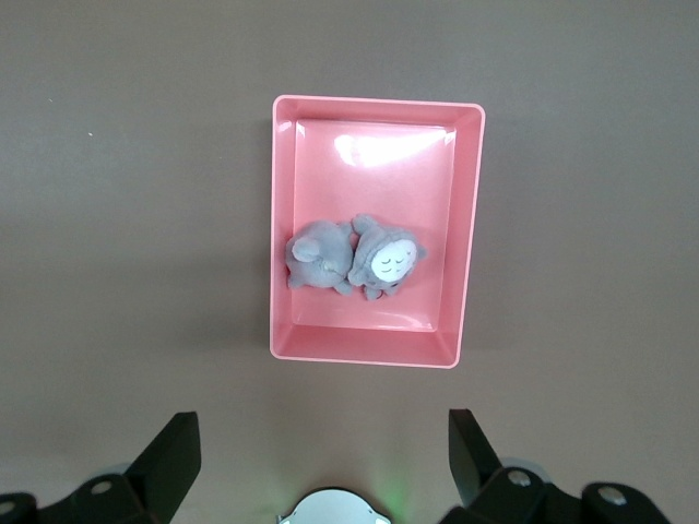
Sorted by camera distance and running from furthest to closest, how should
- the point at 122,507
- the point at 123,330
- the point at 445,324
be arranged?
the point at 123,330
the point at 445,324
the point at 122,507

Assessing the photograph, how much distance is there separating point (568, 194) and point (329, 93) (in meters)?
0.357

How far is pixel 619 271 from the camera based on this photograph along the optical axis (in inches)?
23.75

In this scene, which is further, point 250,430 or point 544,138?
point 250,430

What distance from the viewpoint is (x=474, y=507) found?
0.300 ft

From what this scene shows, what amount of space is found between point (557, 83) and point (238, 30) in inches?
16.76

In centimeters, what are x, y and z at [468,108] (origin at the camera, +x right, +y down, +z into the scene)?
(13.3, -17.8, 48.4)

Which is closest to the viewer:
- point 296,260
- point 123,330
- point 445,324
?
point 296,260

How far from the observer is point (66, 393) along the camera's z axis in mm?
676

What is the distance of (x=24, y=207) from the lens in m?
0.612

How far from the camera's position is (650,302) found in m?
0.612

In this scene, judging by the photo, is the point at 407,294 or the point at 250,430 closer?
the point at 407,294

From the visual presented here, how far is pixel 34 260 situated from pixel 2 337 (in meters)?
0.144

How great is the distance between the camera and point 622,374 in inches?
25.10

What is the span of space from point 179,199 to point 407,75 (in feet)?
1.179

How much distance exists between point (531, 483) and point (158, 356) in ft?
2.164

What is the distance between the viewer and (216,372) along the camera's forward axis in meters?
0.659

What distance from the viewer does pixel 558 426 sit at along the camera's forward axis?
0.660 m

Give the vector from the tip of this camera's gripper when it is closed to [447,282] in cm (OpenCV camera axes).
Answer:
(14.5, -3.4, 43.4)

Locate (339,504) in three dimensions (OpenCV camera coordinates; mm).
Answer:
(-21, 384, 668)

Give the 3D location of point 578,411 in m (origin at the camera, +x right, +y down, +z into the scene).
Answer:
(0.352, 0.230, 0.653)

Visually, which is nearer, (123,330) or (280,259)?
(280,259)

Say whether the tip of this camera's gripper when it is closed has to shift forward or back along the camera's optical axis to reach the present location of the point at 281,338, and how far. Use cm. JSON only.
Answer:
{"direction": "forward", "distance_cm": 40.7}

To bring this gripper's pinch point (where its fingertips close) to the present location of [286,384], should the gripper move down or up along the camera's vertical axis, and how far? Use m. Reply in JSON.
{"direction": "down", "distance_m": 0.129}

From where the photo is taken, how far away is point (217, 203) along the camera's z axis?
1.975 feet

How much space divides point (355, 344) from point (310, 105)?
0.318 m

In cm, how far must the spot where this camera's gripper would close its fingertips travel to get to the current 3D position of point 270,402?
54.0
